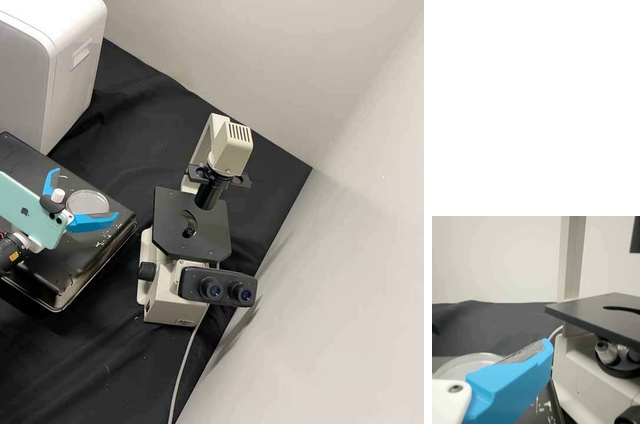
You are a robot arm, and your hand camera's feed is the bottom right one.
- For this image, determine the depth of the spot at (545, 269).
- About 40.0 inches from the camera.
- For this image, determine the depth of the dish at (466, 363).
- About 9.8 inches from the camera.
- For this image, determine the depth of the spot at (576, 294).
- About 15.3 inches from the camera.
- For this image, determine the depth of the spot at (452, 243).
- About 38.5 inches from the camera.
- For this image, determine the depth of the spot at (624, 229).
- About 35.4 inches from the camera.
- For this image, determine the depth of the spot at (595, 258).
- About 37.3 inches from the camera.
